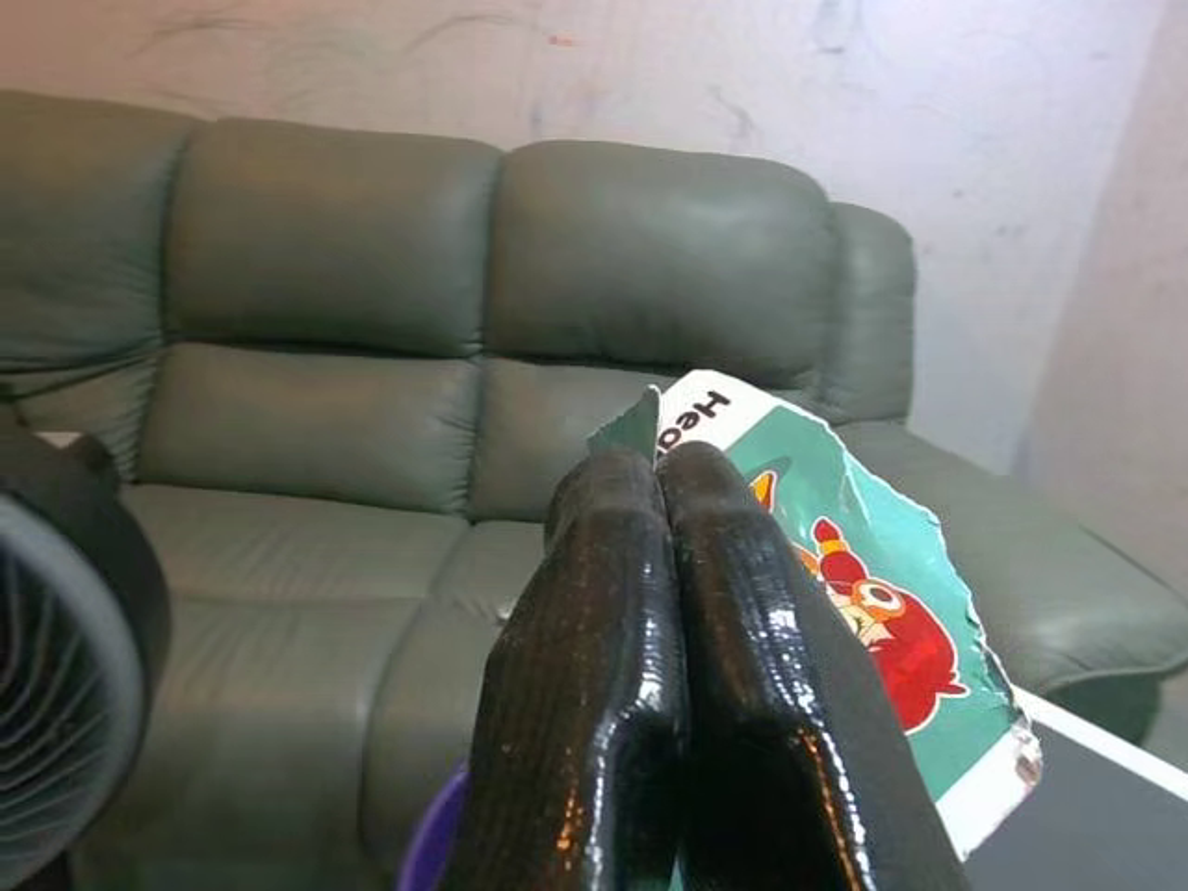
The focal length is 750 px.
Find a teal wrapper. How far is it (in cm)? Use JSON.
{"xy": [860, 587], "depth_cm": 12.4}
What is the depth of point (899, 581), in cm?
12.5
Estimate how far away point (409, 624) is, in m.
0.83
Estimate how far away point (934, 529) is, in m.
0.13
